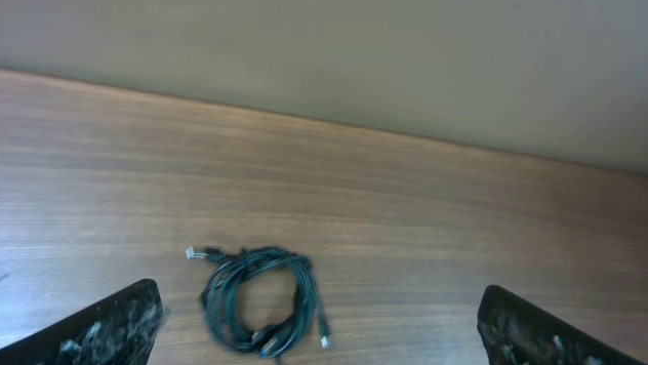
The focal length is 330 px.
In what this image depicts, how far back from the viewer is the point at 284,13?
1.009ft

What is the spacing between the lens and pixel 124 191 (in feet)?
1.052

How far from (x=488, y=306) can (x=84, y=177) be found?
355 mm

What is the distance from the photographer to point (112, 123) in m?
0.346

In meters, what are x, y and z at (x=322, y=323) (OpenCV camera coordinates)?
(-0.002, 0.138, 0.325)

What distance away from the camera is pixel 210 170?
1.178ft

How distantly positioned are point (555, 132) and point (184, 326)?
0.577 meters

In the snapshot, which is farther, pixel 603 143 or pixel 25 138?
pixel 603 143

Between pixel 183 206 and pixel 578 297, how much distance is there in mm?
519

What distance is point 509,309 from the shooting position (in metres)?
0.082

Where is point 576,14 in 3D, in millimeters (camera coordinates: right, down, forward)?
(255, -169, 331)

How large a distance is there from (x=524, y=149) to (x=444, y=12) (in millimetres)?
340

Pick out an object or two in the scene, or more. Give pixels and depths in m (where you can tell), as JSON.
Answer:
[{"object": "plain wall", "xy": [406, 58], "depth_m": 0.368}, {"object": "cables", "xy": [257, 298]}]

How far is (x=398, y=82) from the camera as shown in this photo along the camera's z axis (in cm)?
40.1

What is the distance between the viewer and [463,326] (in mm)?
373

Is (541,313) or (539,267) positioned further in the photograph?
(539,267)

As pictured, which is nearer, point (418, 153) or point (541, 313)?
point (541, 313)

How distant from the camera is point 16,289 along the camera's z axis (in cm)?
26.1
